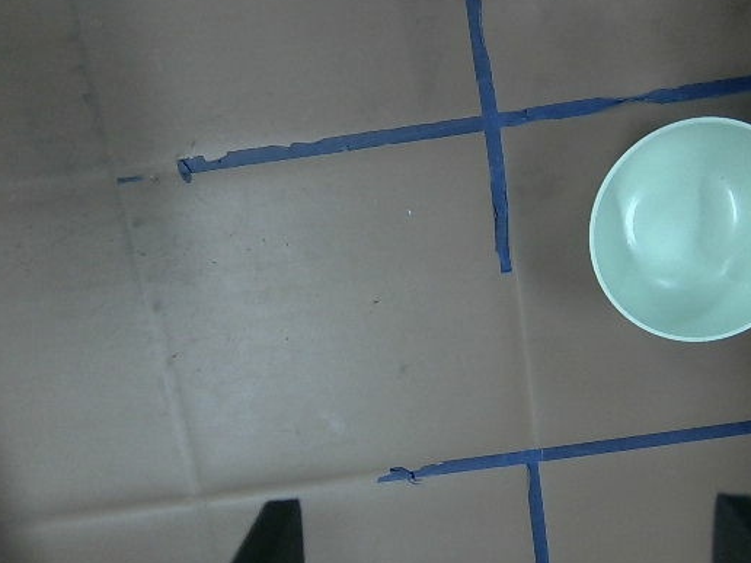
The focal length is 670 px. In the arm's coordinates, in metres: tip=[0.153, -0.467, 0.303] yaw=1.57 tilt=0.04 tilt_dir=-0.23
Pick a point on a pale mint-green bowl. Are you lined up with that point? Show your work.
Pale mint-green bowl: pixel (705, 217)
Spot straight below the gripper: (477, 292)
Offset right in the picture ≈ 0.153 m
Offset up in the picture ≈ 0.049 m
Picture right, in the arm's axes = (cos(yaw), sin(yaw)) = (cos(1.57), sin(1.57)) = (0.001, 1.000)
Picture up, in the arm's axes = (-sin(yaw), cos(yaw)) = (-1.000, 0.001)
Move = offset right * picture right + offset up * picture up = 0.153 * (0.001, 1.000) + 0.049 * (-1.000, 0.001) = (-0.049, 0.153) m
Goal = tip + move = (0.153, -0.467) + (-0.049, 0.153) = (0.104, -0.314) m
Length of the move = sqrt((-0.049)^2 + 0.153^2) = 0.161 m
Lined up (within 0.02 m)? 0.161 >= 0.02, so no
